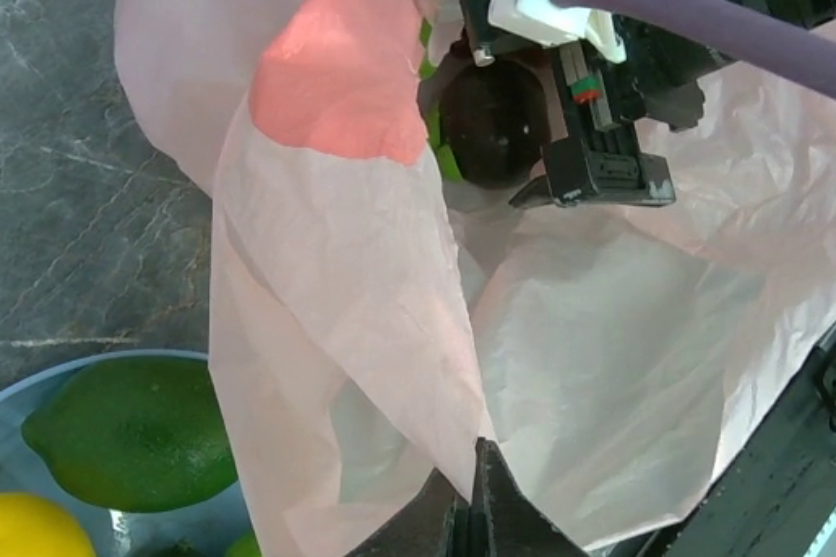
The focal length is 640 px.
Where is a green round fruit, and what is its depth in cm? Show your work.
Position in the image: (132, 437)
Edges: (104, 361), (145, 511)
Apparent span = √((145 - 104)² + (511 - 361)²) = 156 px
Real span ≈ 6.1 cm
Depth = focal length · real span / apparent span = 640 · 6.1 / 156 = 25.0 cm
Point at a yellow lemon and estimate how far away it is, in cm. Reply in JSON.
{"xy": [8, 538], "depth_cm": 21.9}
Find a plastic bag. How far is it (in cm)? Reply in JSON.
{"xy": [629, 338], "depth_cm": 26.7}
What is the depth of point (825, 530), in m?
0.522
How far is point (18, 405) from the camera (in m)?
0.256
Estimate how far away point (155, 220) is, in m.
0.299
